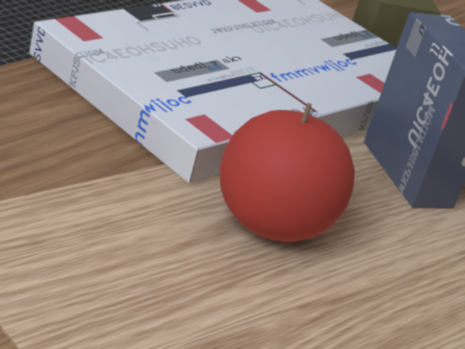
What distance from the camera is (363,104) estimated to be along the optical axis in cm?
64.0

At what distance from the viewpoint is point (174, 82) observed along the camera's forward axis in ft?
1.980

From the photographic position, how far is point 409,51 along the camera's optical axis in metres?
0.599

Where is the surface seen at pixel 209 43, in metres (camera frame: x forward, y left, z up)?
(0.658, 0.014, 0.080)

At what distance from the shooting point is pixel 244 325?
0.474 meters

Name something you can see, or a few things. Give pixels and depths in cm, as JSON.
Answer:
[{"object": "box", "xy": [215, 70], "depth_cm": 62.8}]

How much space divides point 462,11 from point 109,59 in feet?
1.260

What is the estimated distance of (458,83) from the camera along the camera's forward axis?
554 millimetres

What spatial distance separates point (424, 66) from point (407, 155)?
0.051m

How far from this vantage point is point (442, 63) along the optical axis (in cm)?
56.8

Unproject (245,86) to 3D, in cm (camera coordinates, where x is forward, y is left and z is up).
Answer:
(62.1, -0.8, 5.1)

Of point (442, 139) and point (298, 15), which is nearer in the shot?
point (442, 139)

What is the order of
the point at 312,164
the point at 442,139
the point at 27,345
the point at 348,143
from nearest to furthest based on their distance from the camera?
1. the point at 27,345
2. the point at 312,164
3. the point at 442,139
4. the point at 348,143

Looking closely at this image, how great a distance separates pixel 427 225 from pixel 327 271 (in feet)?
0.283

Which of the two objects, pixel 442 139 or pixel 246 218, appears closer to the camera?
pixel 246 218

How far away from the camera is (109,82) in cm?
58.8

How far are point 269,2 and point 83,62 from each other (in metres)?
0.182

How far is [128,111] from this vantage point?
0.582 metres
